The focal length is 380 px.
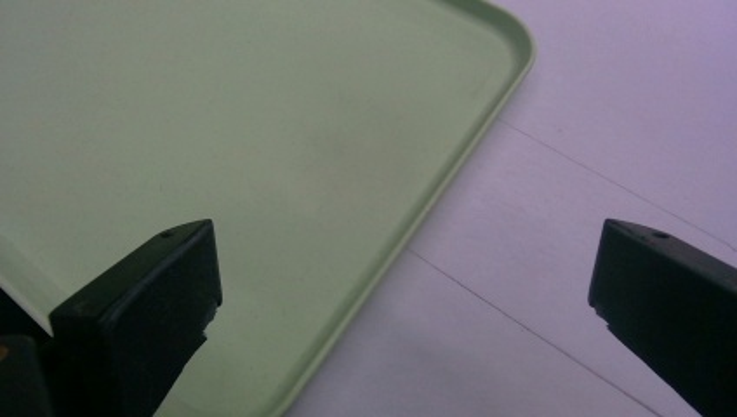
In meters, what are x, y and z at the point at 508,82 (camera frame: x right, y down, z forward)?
(0.083, -0.074, 0.223)

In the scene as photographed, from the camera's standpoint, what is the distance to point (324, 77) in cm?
22.4

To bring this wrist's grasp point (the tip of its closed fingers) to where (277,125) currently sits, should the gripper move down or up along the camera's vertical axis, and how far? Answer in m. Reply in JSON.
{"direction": "up", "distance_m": 0.052}

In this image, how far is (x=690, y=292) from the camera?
0.232 ft

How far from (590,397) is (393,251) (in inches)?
4.14

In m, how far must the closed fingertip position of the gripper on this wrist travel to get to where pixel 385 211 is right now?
0.079

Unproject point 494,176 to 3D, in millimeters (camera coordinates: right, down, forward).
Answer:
(68, -17, 202)

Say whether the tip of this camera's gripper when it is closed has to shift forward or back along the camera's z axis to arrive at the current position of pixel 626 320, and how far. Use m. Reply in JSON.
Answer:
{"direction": "back", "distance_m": 0.027}

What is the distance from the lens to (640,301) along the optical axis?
82 mm

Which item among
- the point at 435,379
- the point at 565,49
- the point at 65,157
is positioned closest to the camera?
the point at 435,379

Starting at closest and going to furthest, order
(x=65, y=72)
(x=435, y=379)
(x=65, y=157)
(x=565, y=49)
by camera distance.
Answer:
1. (x=435, y=379)
2. (x=65, y=157)
3. (x=65, y=72)
4. (x=565, y=49)

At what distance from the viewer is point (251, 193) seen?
19.1cm

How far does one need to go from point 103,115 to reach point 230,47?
0.081 m

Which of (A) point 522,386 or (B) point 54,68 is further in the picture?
(B) point 54,68

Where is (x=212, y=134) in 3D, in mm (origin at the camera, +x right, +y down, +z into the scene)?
(-84, -40, 204)

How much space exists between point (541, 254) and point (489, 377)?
2.56 inches

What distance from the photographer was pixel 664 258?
0.075 m

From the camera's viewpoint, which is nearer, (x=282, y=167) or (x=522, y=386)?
(x=522, y=386)

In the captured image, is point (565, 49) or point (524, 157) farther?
point (565, 49)

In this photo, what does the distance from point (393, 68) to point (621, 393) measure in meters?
0.201

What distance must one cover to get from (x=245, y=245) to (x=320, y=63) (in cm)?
12.0

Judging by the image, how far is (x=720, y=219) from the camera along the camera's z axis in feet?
0.646

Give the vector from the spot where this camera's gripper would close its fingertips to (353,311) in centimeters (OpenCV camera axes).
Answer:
(-1.5, 3.9, 5.3)

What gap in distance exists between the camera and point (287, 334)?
16.5 cm

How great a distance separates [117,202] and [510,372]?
20.1 cm

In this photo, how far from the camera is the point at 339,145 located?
20.6 centimetres

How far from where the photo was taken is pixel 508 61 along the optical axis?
0.230 metres
